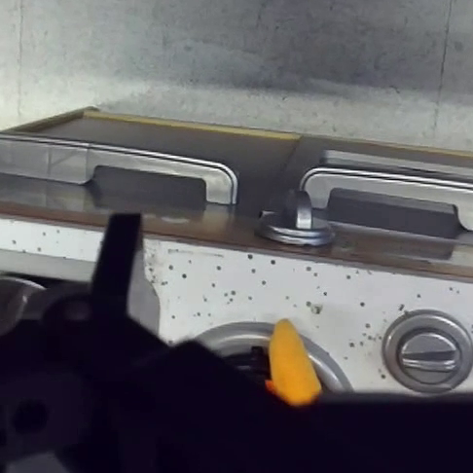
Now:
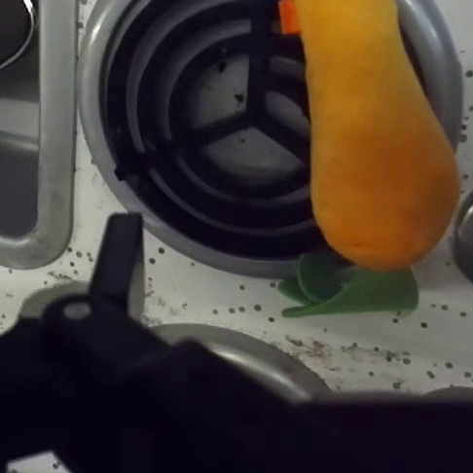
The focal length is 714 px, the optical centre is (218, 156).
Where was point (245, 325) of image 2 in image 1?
out of view
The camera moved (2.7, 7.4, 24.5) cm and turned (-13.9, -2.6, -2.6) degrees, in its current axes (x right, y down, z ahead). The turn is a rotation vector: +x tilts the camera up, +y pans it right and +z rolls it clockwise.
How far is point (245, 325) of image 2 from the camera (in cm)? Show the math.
In image 1: out of view, so can't triangulate
Depth ≈ 28.9 cm
